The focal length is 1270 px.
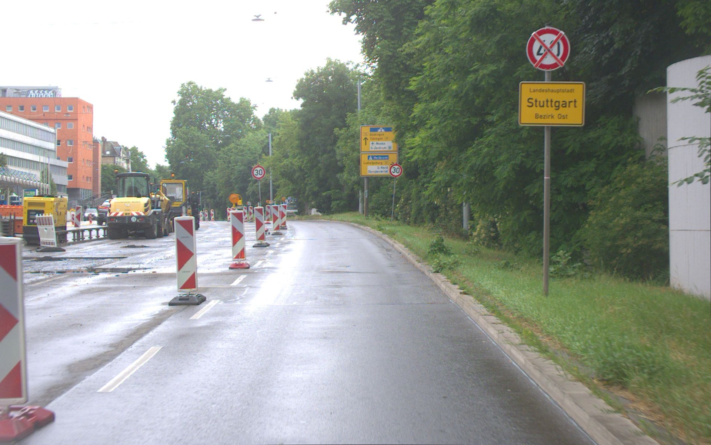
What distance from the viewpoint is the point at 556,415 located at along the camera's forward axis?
907cm

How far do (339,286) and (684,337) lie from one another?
974cm

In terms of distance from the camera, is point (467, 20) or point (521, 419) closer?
point (521, 419)

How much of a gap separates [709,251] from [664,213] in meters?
2.19

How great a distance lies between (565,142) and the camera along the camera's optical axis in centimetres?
2934

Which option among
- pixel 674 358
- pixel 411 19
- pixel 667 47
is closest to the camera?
pixel 674 358

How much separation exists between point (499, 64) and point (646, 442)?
21.9m

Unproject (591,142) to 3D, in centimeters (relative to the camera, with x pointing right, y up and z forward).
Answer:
(533, 168, 2840)

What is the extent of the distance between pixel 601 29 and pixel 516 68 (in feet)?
6.90

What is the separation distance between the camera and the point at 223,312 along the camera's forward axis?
1672 centimetres

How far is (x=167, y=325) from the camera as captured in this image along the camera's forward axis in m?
15.3

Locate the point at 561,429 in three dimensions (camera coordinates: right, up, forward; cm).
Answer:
(140, -141, 851)

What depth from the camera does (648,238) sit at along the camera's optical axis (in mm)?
24288

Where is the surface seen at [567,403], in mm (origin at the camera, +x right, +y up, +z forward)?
(1597, -1370, 9434)

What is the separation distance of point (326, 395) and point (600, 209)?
21100mm

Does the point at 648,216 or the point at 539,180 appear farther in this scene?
the point at 539,180

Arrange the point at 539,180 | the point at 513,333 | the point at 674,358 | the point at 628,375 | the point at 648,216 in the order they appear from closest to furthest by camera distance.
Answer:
the point at 628,375 < the point at 674,358 < the point at 513,333 < the point at 648,216 < the point at 539,180

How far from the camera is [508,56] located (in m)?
31.4

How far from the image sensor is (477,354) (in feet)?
41.4

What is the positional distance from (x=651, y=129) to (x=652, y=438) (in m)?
20.7

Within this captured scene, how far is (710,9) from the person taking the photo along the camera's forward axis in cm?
2196

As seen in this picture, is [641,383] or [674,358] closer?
[641,383]

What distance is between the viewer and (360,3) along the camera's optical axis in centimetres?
6466
